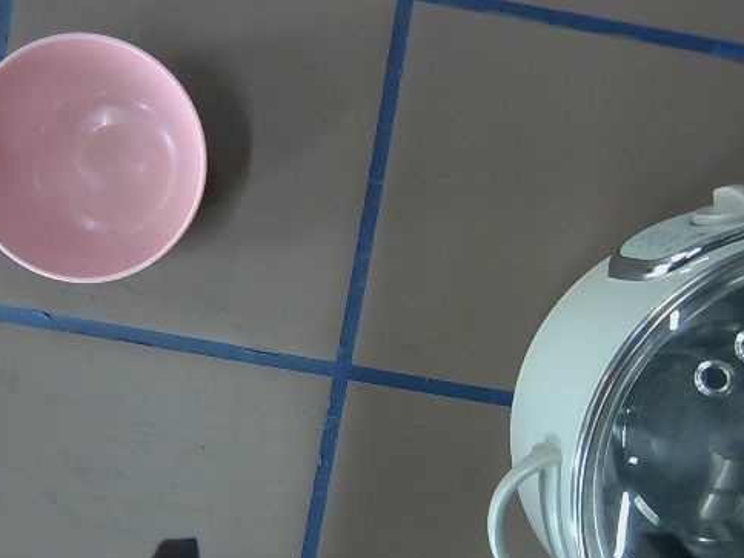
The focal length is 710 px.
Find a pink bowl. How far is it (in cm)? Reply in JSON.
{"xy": [83, 140], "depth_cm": 43.1}
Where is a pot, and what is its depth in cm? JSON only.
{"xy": [678, 403], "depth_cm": 41.4}
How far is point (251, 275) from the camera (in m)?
0.450
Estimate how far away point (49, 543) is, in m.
0.463
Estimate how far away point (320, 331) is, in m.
0.453
